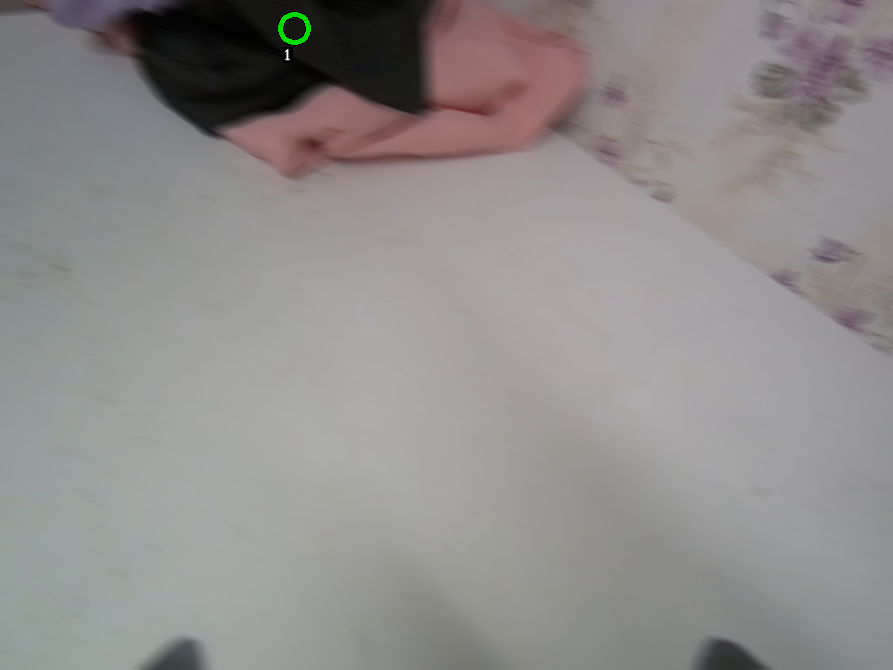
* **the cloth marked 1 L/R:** Left.
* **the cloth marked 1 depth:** 310 mm.
